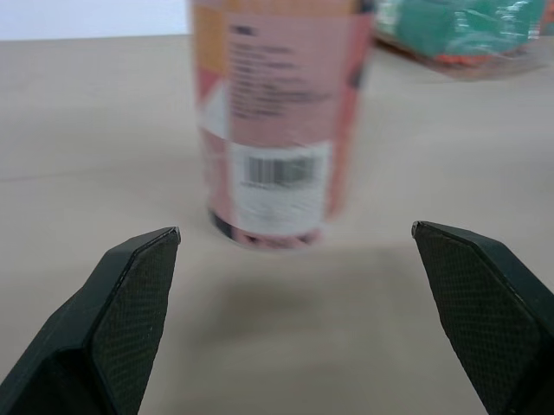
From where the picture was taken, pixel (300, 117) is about 11.5 cm away.
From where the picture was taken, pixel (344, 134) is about 13.2 cm away.
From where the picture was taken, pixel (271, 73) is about 10.5 cm away.
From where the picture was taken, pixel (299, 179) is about 13.1 cm away.
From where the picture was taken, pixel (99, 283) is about 6.6 cm away.
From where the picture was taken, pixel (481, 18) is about 33.4 cm away.
